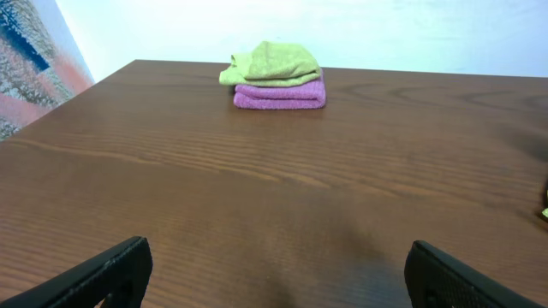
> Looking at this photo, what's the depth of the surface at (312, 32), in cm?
57.0
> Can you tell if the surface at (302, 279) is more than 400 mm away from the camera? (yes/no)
No.
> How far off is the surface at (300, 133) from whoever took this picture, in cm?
40.6
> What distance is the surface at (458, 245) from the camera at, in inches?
10.0
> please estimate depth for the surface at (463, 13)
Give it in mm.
492
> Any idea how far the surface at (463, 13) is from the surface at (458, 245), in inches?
17.5
